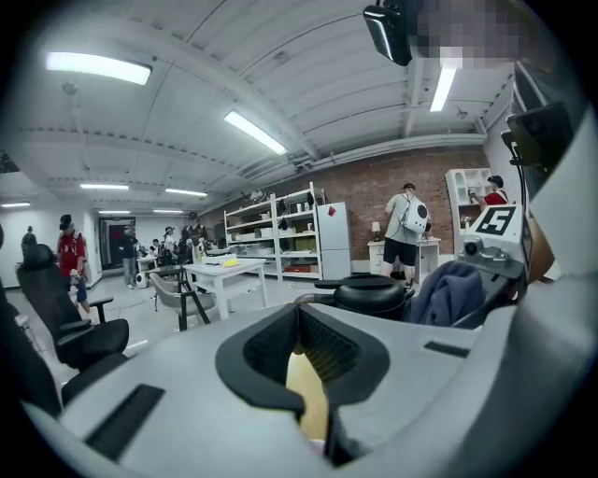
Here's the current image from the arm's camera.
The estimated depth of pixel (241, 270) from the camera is 46.9 in.
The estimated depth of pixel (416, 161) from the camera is 85.7 in.
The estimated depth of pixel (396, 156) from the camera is 93.4 in.
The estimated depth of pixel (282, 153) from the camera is 93.2 in.
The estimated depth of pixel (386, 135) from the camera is 92.8 in.
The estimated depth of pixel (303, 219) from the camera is 131.7 in.
